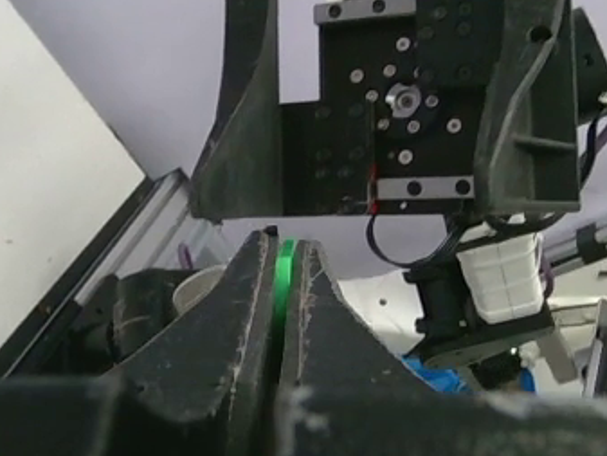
Please estimate how far the spot at 386,125 lies from the spot at 389,100. Answer in a sentence. Measured in 3D, the distance from the spot at 386,125 to the spot at 389,100 is 1.1 centimeters.
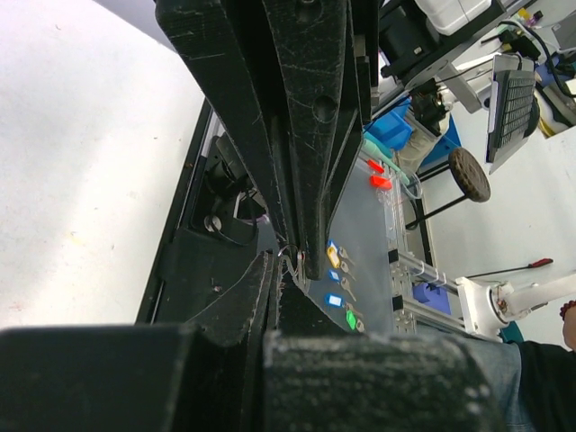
Please estimate how far the spot at 78,247 lies from the spot at 220,281. Answer in a sentence. Measured in 3D, the distance from the spot at 78,247 to the spot at 220,281 is 20.1 centimeters.
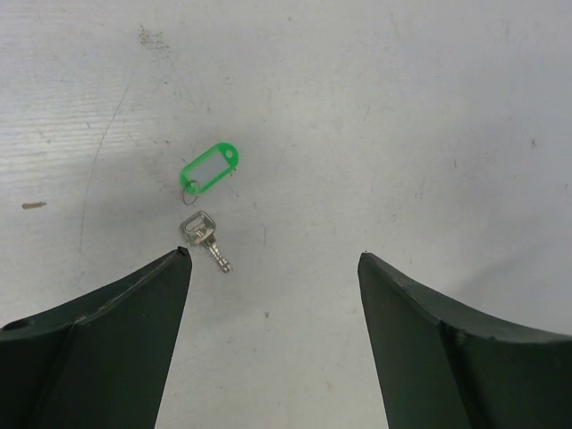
Please estimate how far the spot at 38,267 lies from the spot at 172,281. Answer in a sentence. Measured in 3D, the distance from the spot at 38,267 to the spot at 172,281 is 14.6 centimeters.
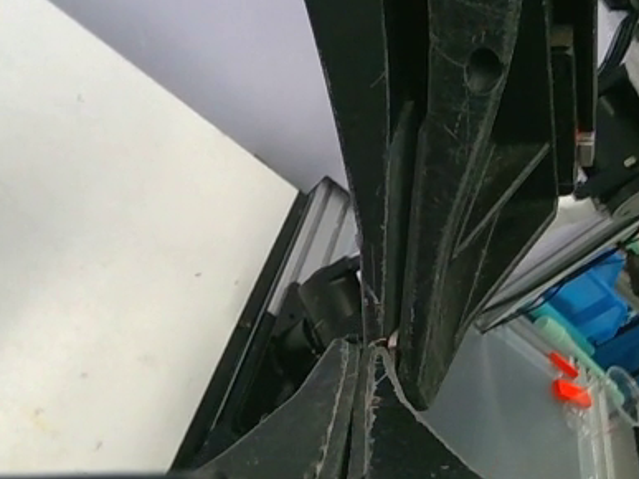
Please estimate how far the spot at 47,175 lies from the spot at 633,270. Answer in a sentence. Measured in 3D, the distance from the spot at 47,175 to the spot at 633,270 is 124.5 centimeters.
